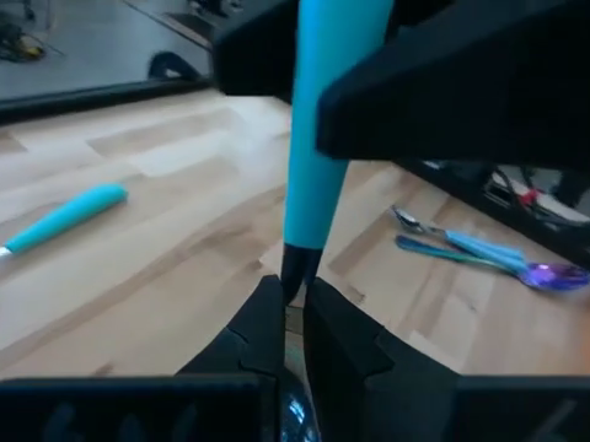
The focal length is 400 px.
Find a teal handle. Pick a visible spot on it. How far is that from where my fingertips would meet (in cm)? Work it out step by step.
Where the fingertips would meet: at (293, 294), depth ≈ 11.0 cm
Teal handle: at (98, 198), depth ≈ 32.1 cm
Forward = object depth - fingertip depth = 32.1 - 11.0 = 21.1 cm
Right of the fingertips ≈ -13.8 cm
Down from the fingertips ≈ -4.0 cm
Distance = √(forward² + right² + down²) = √(21.1² + (-13.8)² + (-4.0)²) = 25.5 cm
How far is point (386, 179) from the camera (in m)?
0.512
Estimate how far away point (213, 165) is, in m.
0.429
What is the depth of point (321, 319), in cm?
7.8
